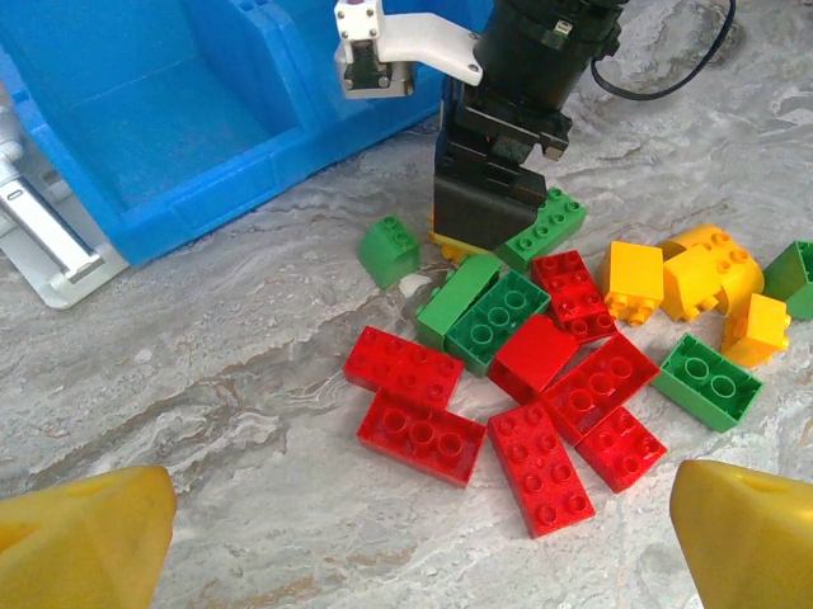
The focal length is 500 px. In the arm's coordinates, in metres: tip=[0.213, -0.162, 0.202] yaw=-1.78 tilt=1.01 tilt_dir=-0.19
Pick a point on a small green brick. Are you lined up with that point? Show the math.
Small green brick: pixel (388, 250)
Where the gripper would land if it went straight down: (430, 573)
Offset right in the image ≈ -0.024 m
Offset up in the image ≈ 0.182 m
Image right, in the arm's axes = (cos(yaw), sin(yaw)) = (cos(-1.78), sin(-1.78)) = (-0.208, -0.978)
Image up, in the arm's axes = (-sin(yaw), cos(yaw)) = (0.978, -0.208)
Move = offset right * image right + offset up * image up = -0.024 * (-0.208, -0.978) + 0.182 * (0.978, -0.208) = (0.183, -0.014) m
Target = tip + move = (0.213, -0.162) + (0.183, -0.014) = (0.396, -0.176) m
Length of the move = sqrt(0.183^2 + (-0.014)^2) = 0.184 m
Lined up (within 0.02 m)? 0.184 >= 0.02, so no
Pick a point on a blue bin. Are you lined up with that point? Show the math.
Blue bin: pixel (179, 113)
Where the gripper would land if it went straight down: (430, 573)
Offset right in the image ≈ -0.212 m
Offset up in the image ≈ 0.350 m
Image right, in the arm's axes = (cos(yaw), sin(yaw)) = (cos(-1.78), sin(-1.78)) = (-0.208, -0.978)
Image up, in the arm's axes = (-sin(yaw), cos(yaw)) = (0.978, -0.208)
Move = offset right * image right + offset up * image up = -0.212 * (-0.208, -0.978) + 0.350 * (0.978, -0.208) = (0.386, 0.135) m
Target = tip + move = (0.213, -0.162) + (0.386, 0.135) = (0.599, -0.027) m
Length of the move = sqrt(0.386^2 + 0.135^2) = 0.409 m
Lined up (within 0.02 m)? 0.409 >= 0.02, so no
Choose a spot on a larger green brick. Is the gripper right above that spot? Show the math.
Larger green brick: pixel (789, 275)
Where the gripper would land if it went straight down: (430, 573)
Offset right in the image ≈ 0.221 m
Offset up in the image ≈ 0.156 m
Image right, in the arm's axes = (cos(yaw), sin(yaw)) = (cos(-1.78), sin(-1.78)) = (-0.208, -0.978)
Image up, in the arm's axes = (-sin(yaw), cos(yaw)) = (0.978, -0.208)
Move = offset right * image right + offset up * image up = 0.221 * (-0.208, -0.978) + 0.156 * (0.978, -0.208) = (0.107, -0.249) m
Target = tip + move = (0.213, -0.162) + (0.107, -0.249) = (0.320, -0.411) m
Length of the move = sqrt(0.107^2 + (-0.249)^2) = 0.271 m
Lined up (within 0.02 m)? 0.271 >= 0.02, so no
